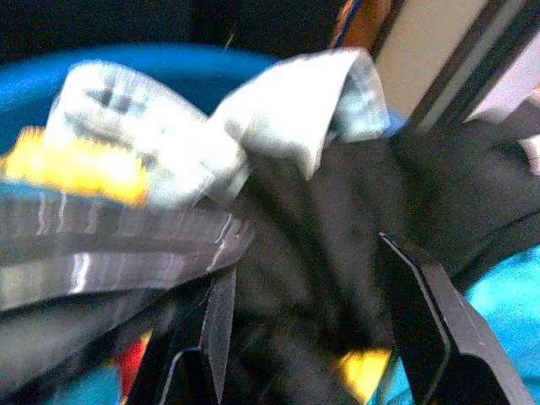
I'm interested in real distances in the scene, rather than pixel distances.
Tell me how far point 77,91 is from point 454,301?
166mm

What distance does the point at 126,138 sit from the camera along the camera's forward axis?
0.164m

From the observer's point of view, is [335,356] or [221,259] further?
[335,356]

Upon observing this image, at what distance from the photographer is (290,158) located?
0.174 meters

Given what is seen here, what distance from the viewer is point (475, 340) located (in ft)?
0.225

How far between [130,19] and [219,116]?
97mm

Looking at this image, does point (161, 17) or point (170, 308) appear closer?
point (170, 308)

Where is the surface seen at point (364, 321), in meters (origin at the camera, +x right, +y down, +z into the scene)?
(0.038, 0.048, 0.134)

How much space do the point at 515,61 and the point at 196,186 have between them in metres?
0.928

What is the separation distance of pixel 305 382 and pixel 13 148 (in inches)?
6.83

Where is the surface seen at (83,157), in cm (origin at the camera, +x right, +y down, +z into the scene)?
(-8.3, -1.9, 15.3)

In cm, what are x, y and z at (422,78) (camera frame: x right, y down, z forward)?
(39.3, -31.0, 87.3)

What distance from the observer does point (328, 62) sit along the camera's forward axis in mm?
181

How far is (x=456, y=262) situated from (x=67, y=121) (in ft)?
0.603

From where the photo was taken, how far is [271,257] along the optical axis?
0.467 ft

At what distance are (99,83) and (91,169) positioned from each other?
4.1 centimetres

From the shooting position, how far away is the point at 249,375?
0.416ft

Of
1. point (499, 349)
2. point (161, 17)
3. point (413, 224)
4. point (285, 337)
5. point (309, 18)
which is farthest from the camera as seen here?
point (309, 18)

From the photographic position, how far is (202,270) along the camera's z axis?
0.080 m

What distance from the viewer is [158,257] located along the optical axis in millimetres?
76

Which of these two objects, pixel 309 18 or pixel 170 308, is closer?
pixel 170 308

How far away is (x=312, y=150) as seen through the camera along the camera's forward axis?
0.559 ft

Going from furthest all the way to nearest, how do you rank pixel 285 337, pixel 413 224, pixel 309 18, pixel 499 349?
1. pixel 309 18
2. pixel 413 224
3. pixel 285 337
4. pixel 499 349
